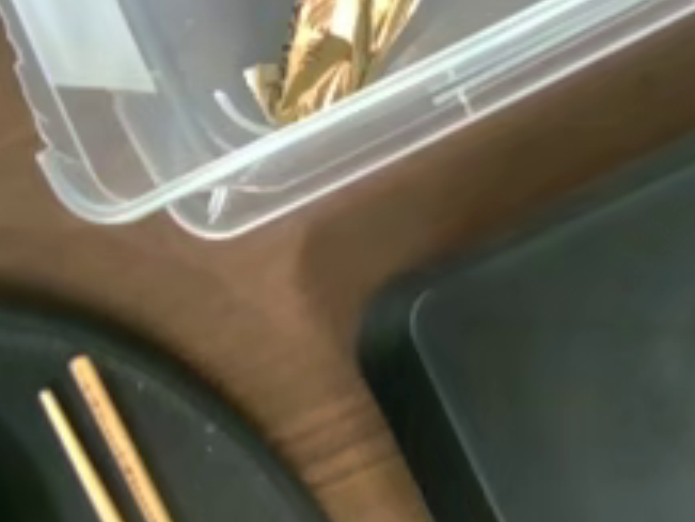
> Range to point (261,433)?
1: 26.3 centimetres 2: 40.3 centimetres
2
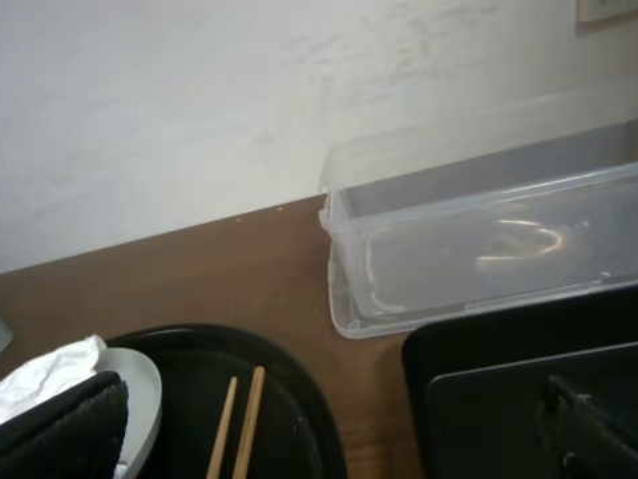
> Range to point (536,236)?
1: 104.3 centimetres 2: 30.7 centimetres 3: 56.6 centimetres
2
